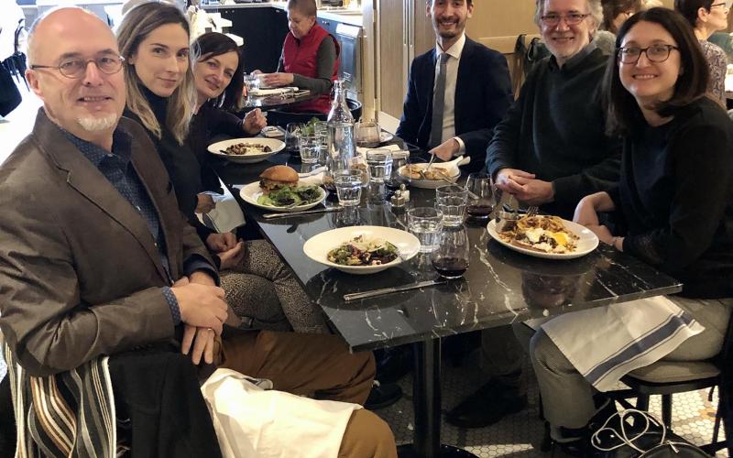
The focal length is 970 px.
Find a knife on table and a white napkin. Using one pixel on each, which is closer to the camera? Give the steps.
Knife on table: at (392, 289), depth ≈ 194.5 cm
White napkin: at (223, 212), depth ≈ 289.6 cm
Compare the depths: 194.5 < 289.6
Closer to the camera: knife on table
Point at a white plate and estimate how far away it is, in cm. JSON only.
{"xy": [351, 232], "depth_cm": 218.6}
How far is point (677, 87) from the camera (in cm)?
214.4
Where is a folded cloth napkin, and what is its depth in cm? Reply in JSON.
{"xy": [620, 336], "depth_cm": 206.1}
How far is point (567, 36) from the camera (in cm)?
263.7
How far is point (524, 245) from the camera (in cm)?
209.4
